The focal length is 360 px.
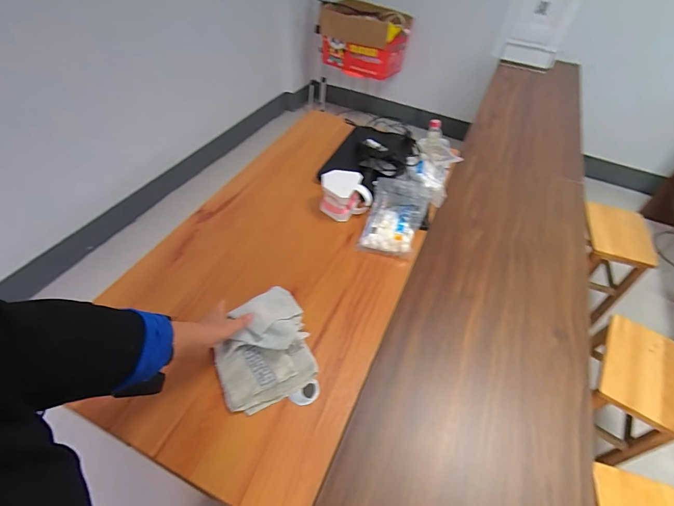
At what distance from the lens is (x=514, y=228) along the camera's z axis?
97.5 cm

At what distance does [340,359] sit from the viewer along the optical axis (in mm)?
717

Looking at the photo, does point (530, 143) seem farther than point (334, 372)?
Yes

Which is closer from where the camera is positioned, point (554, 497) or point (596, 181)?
point (554, 497)

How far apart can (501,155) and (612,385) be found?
759 mm

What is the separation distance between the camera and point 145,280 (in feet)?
2.581

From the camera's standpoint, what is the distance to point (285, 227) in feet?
3.138

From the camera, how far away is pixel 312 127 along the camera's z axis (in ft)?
3.951

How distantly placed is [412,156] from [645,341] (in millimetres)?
894

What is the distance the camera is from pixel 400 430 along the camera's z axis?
2.052 ft

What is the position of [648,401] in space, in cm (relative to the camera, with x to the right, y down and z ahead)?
(85.4, 40.7, 99.0)

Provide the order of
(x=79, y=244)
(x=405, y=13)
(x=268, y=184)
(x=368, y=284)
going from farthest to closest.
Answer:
(x=405, y=13) → (x=79, y=244) → (x=268, y=184) → (x=368, y=284)

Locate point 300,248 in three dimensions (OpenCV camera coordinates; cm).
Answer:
(-9.2, -1.3, 91.9)

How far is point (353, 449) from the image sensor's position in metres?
0.610

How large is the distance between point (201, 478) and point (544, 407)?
602mm

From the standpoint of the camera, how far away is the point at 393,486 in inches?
22.47

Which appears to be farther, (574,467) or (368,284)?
(368,284)

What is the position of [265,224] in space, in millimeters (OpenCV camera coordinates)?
(-190, -75, 954)

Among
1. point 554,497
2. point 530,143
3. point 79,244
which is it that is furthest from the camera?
point 79,244

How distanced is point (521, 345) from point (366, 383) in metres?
0.333

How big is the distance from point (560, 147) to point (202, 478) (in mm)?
1478

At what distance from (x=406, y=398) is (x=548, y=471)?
24.2cm

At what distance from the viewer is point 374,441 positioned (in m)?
0.618
